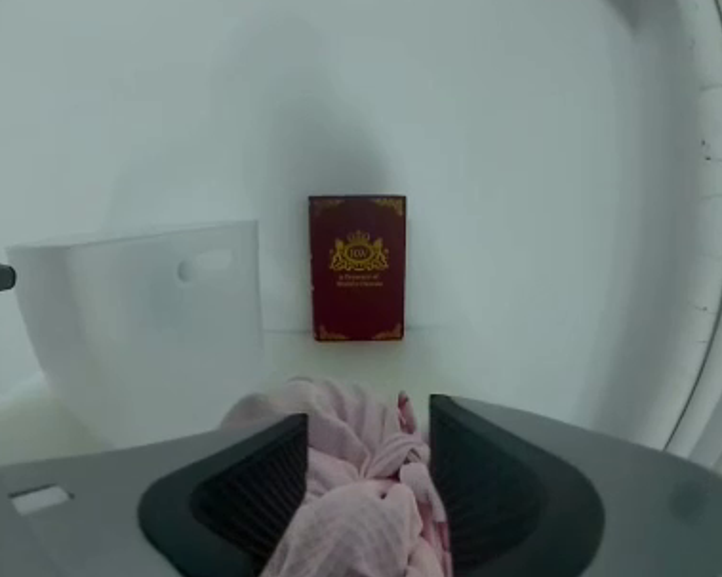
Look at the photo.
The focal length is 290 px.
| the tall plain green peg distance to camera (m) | no tall plain green peg in view |
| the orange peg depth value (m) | not found |
